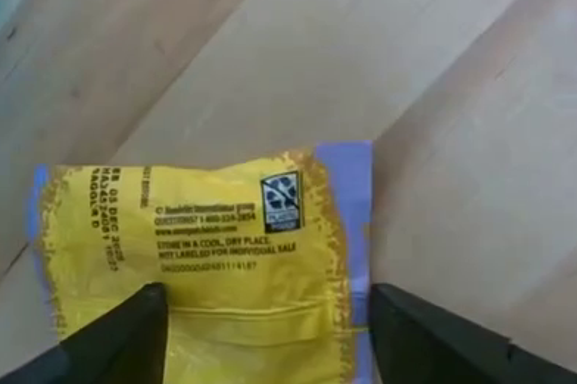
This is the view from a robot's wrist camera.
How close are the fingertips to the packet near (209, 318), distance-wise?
0.016 m
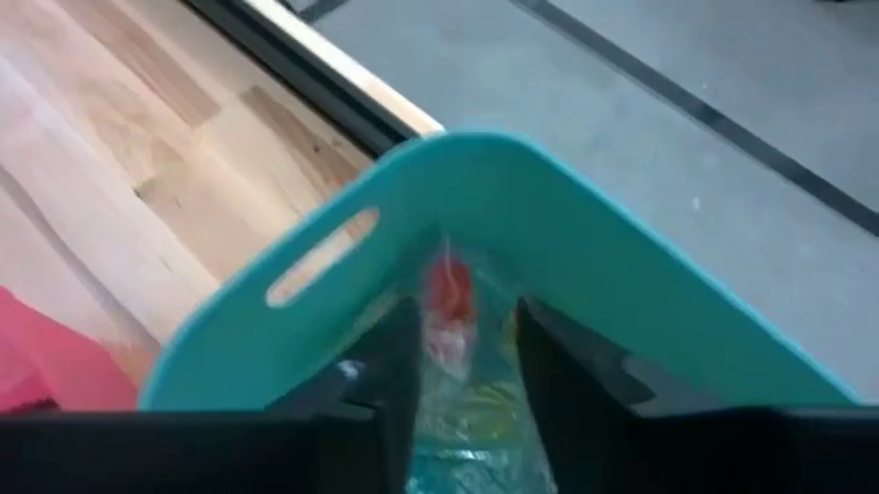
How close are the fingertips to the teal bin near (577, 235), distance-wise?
0.066 m
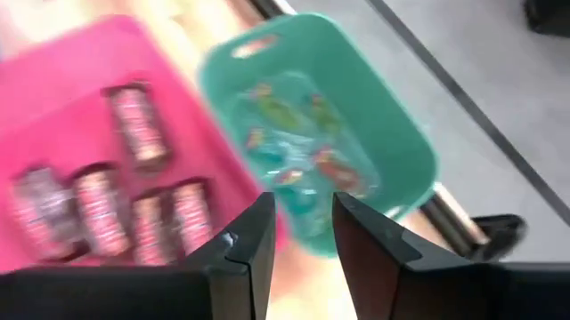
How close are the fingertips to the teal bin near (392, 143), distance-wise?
0.200 m
